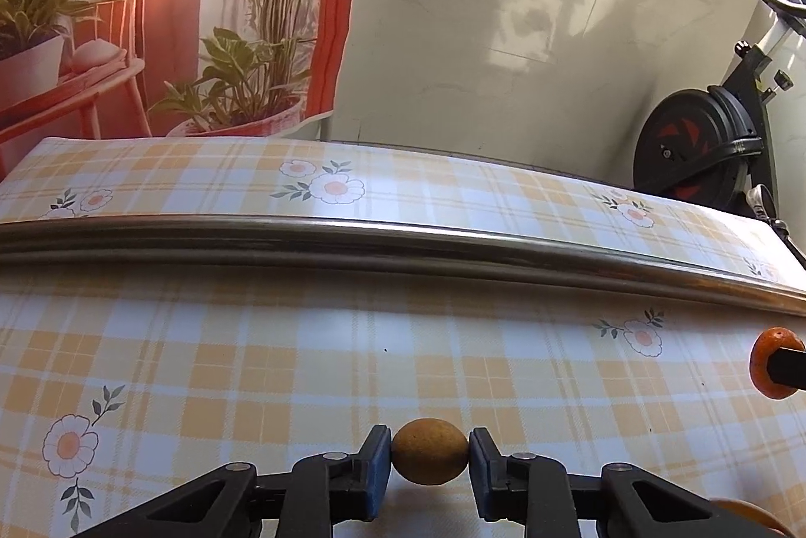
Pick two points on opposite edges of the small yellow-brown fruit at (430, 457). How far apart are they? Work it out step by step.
Physical size: about 2.2 cm
Opposite edges: (430, 418), (430, 485)
Apparent size = 485 - 418 = 67 px
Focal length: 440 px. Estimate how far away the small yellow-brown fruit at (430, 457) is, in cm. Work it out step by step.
Depth = focal length * physical size / apparent size = 440 * 2.2 / 67 = 14.4 cm
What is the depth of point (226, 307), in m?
0.209
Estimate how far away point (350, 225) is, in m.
0.226
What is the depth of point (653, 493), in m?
0.082
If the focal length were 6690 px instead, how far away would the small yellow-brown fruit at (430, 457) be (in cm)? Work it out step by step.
Depth = focal length * physical size / apparent size = 6690 * 2.2 / 67 = 219.7 cm
